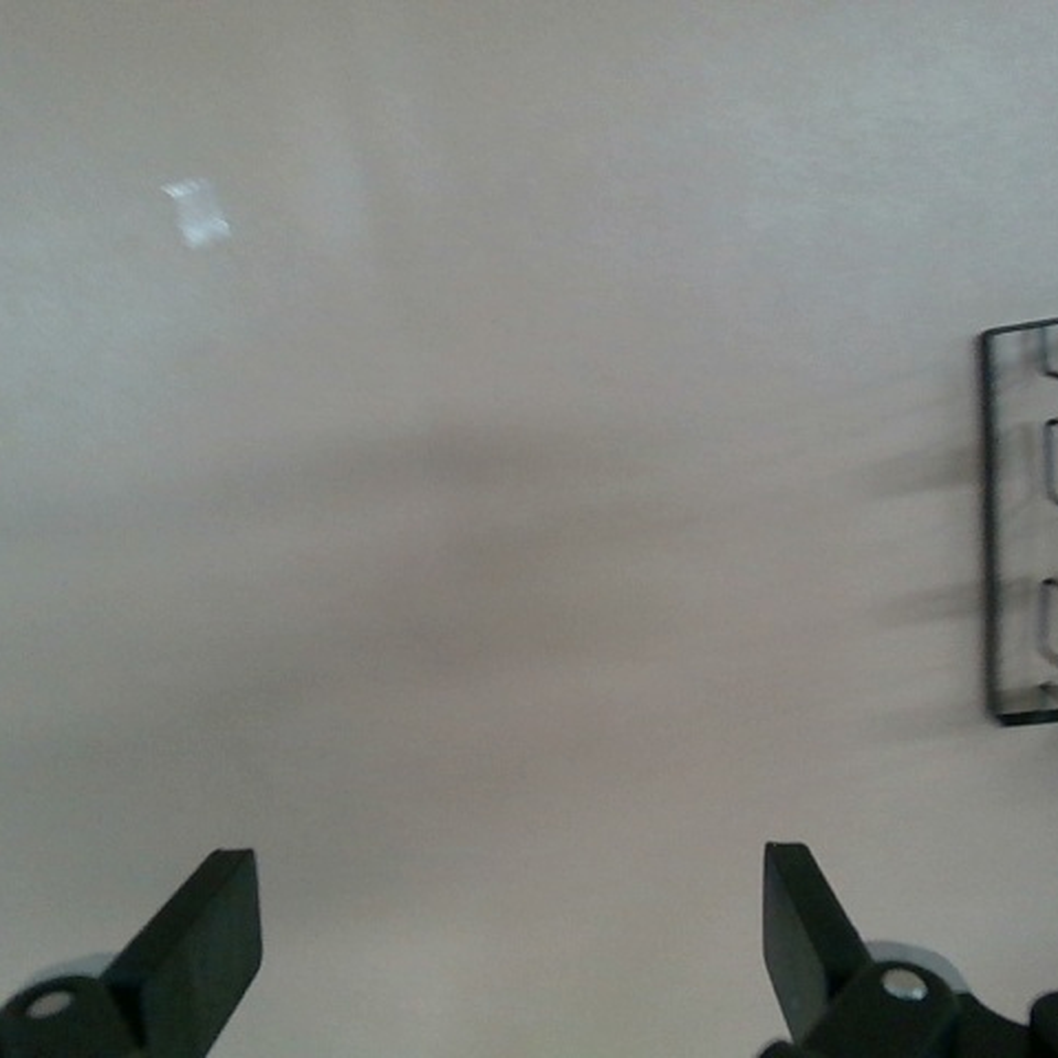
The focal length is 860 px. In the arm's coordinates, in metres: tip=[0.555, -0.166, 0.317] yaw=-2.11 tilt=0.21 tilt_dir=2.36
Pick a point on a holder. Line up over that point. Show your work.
Holder: pixel (988, 530)
Going straight down, the gripper lands at: (579, 481)
Gap right in the image ≈ 0.225 m
Gap up in the image ≈ -0.029 m
Image right, in the arm's axes = (cos(yaw), sin(yaw)) = (cos(-2.11), sin(-2.11)) = (-0.513, -0.858)
Image up, in the arm's axes = (-sin(yaw), cos(yaw)) = (0.858, -0.513)
Move = gap right · image right + gap up · image up = 0.225 · (-0.513, -0.858) + (-0.029) · (0.858, -0.513) = (-0.140, -0.178) m
Goal = tip + move = (0.555, -0.166) + (-0.140, -0.178) = (0.415, -0.344) m
Length of the move = √((-0.140)² + (-0.178)²) = 0.226 m
Lined up before the move (within 0.02 m)? 0.226 ≥ 0.02, so no
